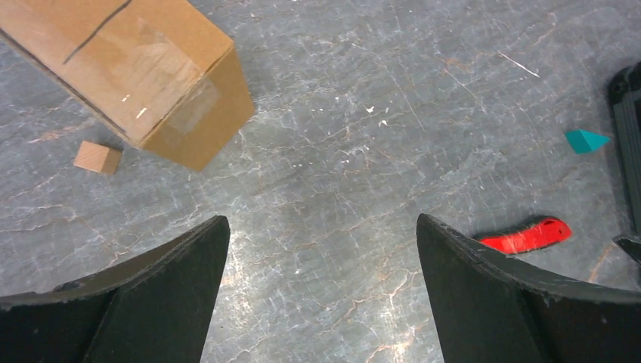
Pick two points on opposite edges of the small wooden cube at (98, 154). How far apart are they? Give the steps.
True size ~ 3.1 cm
Opposite edges: (94, 171), (102, 144)
Size in pixels = sqrt((102 - 94)**2 + (171 - 144)**2) = 28 px
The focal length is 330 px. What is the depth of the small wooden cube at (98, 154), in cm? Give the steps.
Depth = focal length * true size / size in pixels = 330 * 3.1 / 28 = 36.5 cm
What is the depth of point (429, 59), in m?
0.449
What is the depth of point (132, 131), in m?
0.245
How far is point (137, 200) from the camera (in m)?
0.390
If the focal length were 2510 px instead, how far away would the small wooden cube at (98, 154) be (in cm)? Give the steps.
Depth = focal length * true size / size in pixels = 2510 * 3.1 / 28 = 277.9 cm
